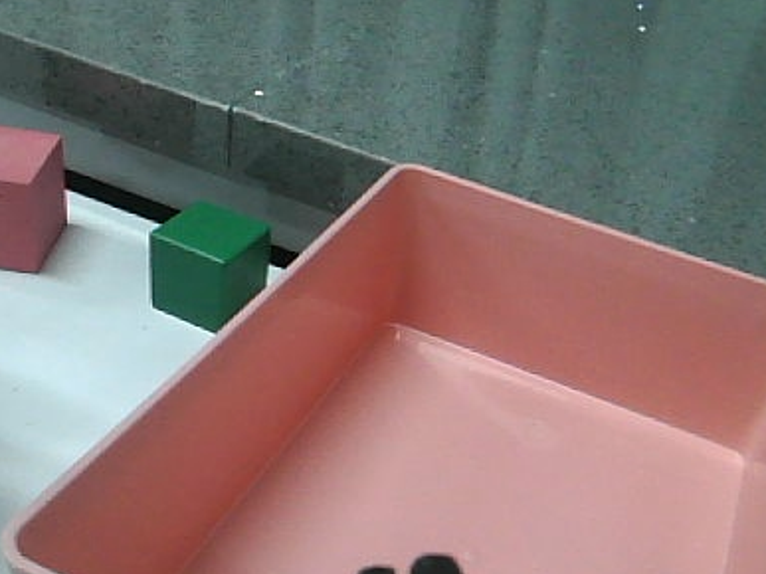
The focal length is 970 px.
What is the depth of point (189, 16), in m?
0.661
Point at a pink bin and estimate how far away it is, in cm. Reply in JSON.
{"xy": [549, 398], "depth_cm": 54.7}
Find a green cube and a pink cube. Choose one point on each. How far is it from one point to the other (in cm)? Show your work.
Green cube: at (210, 254), depth ≈ 52.7 cm
Pink cube: at (12, 220), depth ≈ 54.8 cm
Gap in the image plane ≈ 11.6 cm
Depth gap = 54.8 − 52.7 = 2.1 cm
Straight-line distance = √(gap in the image plane² + depth gap²) = √(11.6² + 2.1²) = 11.8 cm
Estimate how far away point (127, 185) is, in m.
0.628
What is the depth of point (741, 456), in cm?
53.3
